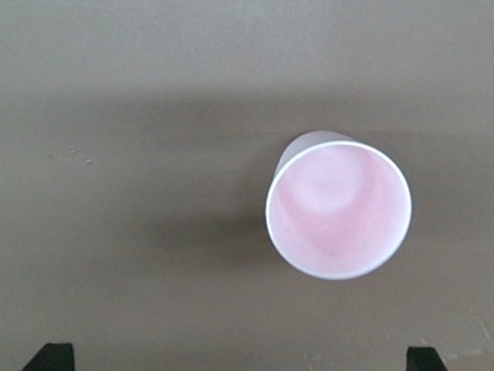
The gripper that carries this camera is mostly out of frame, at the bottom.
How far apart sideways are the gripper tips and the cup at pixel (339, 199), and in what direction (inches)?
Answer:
2.0 to the right
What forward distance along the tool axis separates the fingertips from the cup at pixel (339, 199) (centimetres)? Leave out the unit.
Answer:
20.9
